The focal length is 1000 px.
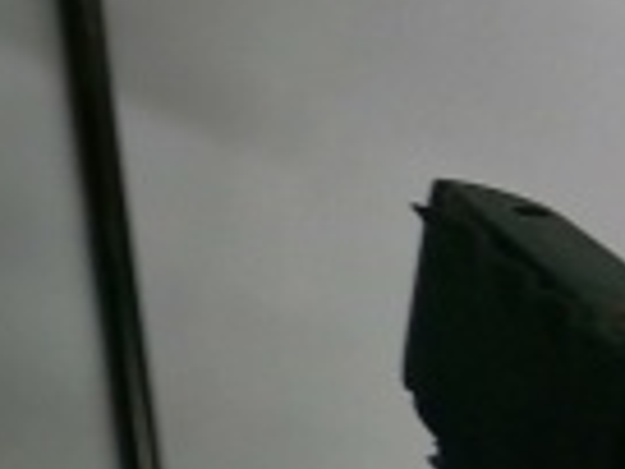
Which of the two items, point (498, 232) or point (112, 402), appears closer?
point (498, 232)

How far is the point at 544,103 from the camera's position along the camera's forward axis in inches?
6.98

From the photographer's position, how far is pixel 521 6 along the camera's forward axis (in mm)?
172

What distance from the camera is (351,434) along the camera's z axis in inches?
6.69

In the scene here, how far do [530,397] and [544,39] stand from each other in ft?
0.320

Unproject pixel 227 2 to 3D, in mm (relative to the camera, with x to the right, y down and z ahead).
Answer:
(-13, -34, 148)

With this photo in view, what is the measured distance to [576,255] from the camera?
9.6 centimetres

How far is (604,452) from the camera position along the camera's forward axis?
81 mm

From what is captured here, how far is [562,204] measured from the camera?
0.599ft

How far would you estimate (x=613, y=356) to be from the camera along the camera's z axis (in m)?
0.080

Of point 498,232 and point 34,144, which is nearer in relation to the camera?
point 498,232

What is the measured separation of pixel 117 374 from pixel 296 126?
0.153 feet

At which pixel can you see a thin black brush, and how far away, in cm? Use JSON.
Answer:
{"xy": [112, 241], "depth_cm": 14.4}

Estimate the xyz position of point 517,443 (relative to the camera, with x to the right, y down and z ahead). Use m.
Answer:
(0.017, 0.018, 0.093)

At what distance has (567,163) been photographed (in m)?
0.182

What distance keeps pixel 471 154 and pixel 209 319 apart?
51 mm
